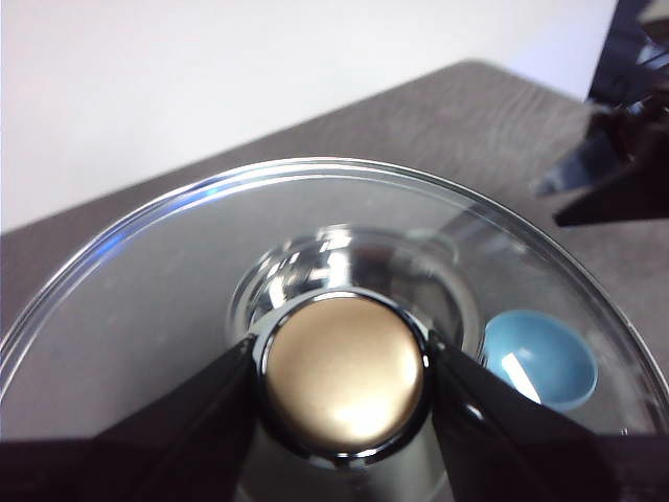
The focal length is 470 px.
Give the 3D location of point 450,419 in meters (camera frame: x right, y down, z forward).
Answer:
(0.023, 0.037, 0.104)

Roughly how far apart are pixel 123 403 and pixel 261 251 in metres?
0.080

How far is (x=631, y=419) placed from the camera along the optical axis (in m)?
0.167

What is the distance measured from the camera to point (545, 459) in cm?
6.8

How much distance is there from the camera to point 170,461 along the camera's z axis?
75 millimetres

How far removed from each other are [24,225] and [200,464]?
2.717 feet

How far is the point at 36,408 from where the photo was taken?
0.174 m

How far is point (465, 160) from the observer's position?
0.861 metres

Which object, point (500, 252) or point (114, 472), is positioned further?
point (500, 252)

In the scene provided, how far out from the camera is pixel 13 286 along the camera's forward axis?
669 millimetres

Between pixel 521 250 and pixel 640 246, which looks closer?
pixel 521 250

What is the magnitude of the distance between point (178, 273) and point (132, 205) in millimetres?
663

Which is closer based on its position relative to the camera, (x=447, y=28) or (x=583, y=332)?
(x=583, y=332)

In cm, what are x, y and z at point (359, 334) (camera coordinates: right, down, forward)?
(0.4, 1.9, 11.0)

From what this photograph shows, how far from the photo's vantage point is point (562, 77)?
144.4 centimetres

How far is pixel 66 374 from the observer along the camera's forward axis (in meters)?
0.180

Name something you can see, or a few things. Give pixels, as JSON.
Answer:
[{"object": "clear glass lid", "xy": [158, 303]}]

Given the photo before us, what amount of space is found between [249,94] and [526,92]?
23.79 inches
